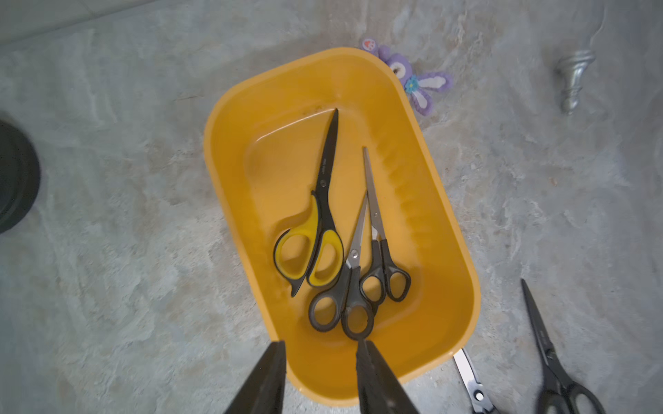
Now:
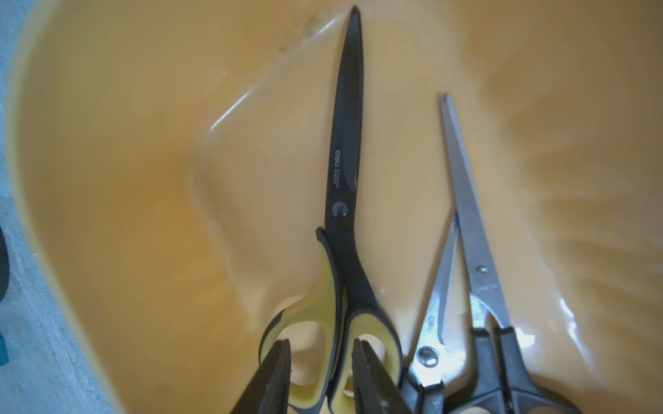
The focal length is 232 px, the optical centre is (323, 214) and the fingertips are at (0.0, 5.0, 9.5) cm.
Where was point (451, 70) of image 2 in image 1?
[367, 138]
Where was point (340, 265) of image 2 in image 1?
[320, 209]
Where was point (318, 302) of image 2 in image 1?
[309, 225]
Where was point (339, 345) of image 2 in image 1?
[316, 245]
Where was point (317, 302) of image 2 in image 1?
[308, 225]
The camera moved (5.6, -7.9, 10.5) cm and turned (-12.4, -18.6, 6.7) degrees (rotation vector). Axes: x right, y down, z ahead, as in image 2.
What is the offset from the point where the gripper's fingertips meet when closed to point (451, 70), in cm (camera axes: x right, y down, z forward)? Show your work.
In image 1: (367, 138)
Lens distortion: small, but non-square pixels can throw off triangulation
Depth ~ 8.9 cm
Right of the camera ~ 4.9 cm
Down from the camera ~ -5.2 cm
Offset = (right, down, depth) - fingertips = (4.9, -5.2, 8.9) - (0.0, 5.0, 9.5) = (4.9, -10.2, -0.6) cm
Between the fingers? no
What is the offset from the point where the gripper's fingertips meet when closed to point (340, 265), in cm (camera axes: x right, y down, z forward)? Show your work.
In image 1: (320, 209)
Lens distortion: small
Corrected for the turn = (320, 209) rotated by (12.4, 18.6, -6.7) degrees = (395, 152)
Parallax in y = 152 - 265 = -113 px
Pixels from centre = 152 - 214 = -62 px
Depth = (focal length * move down - pixels from centre * move ahead) / parallax = (232 * (-7.9) - (-62) * 10.5) / (-113) = (-1832.8 - (-651)) / (-113) = -1181.8 / (-113) = 10.5 cm
Right of the camera ~ 0.7 cm
Down from the camera ~ 2.1 cm
Offset = (right, down, depth) - fingertips = (0.7, 2.1, 10.5) - (0.0, 5.0, 9.5) = (0.7, -2.9, 1.0) cm
Between the fingers? no
